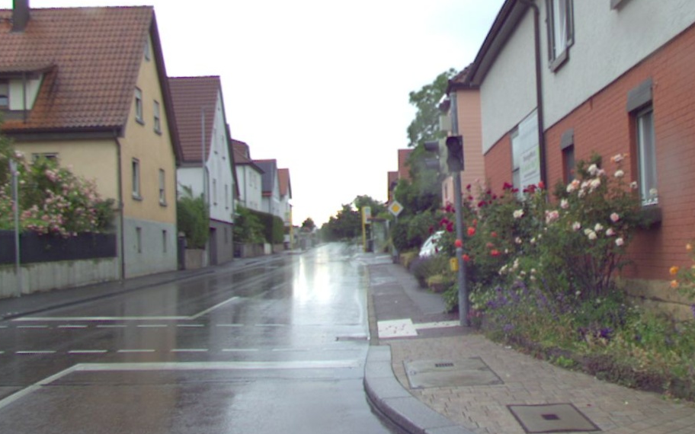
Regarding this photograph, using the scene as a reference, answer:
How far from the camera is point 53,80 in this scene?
93.2ft

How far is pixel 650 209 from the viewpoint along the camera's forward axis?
882cm

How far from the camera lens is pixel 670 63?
27.5 feet

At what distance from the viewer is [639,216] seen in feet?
29.1

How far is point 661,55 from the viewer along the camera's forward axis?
8607mm

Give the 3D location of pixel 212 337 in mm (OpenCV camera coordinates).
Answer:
(-7419, 6547, 42774)

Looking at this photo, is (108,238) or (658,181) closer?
(658,181)

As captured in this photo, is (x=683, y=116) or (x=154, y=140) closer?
(x=683, y=116)

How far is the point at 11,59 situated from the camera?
1154 inches

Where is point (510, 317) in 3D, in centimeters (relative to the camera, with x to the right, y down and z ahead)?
(215, 129, 986)

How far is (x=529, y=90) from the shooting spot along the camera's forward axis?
15.8 meters

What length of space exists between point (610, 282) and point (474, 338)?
222 cm

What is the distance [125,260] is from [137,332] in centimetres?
320

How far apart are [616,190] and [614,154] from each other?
1526 mm

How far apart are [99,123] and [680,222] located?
73.3 feet

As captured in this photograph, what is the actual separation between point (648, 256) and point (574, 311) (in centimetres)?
127

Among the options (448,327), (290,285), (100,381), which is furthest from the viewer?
(290,285)

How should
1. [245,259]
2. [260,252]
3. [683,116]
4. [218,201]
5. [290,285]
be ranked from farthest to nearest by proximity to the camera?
[290,285]
[260,252]
[245,259]
[218,201]
[683,116]

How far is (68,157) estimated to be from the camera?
26724 mm

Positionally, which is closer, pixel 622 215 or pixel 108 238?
pixel 622 215

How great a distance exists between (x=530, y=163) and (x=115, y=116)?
648 inches

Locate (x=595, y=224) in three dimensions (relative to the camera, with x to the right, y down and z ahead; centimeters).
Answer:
(305, 8, 914)

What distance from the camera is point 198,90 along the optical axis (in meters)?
44.3
